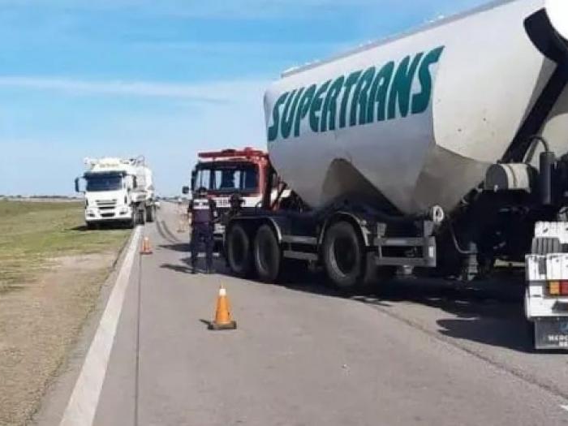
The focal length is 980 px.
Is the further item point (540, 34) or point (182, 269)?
point (182, 269)

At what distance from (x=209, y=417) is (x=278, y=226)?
10805 mm

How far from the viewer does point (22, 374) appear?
30.2ft

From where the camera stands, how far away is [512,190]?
11.8 meters

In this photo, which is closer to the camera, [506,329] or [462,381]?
[462,381]

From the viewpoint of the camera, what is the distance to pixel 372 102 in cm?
1426

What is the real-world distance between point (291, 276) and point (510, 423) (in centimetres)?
1185

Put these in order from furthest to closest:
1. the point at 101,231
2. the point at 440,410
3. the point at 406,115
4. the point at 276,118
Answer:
the point at 101,231 → the point at 276,118 → the point at 406,115 → the point at 440,410

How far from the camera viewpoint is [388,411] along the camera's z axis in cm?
728

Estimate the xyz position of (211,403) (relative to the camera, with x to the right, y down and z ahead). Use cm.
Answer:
(-57, 151, 776)

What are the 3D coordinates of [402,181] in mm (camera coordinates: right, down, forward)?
(1669, -444, 13728)

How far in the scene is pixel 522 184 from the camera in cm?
1177

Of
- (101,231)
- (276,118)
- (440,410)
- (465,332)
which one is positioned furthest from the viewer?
(101,231)

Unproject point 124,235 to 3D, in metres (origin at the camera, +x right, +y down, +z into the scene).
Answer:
(-6.28, 0.90, 38.87)

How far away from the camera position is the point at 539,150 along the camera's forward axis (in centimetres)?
1211

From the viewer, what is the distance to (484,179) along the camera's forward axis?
40.6ft

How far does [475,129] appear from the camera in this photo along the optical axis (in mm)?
12150

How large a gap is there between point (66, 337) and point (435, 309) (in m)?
5.02

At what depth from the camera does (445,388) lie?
8040 millimetres

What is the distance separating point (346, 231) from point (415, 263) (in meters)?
1.91

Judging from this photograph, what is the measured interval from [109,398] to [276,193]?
11937 mm

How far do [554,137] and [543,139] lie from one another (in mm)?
163

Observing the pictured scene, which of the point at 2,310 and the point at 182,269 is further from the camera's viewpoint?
the point at 182,269
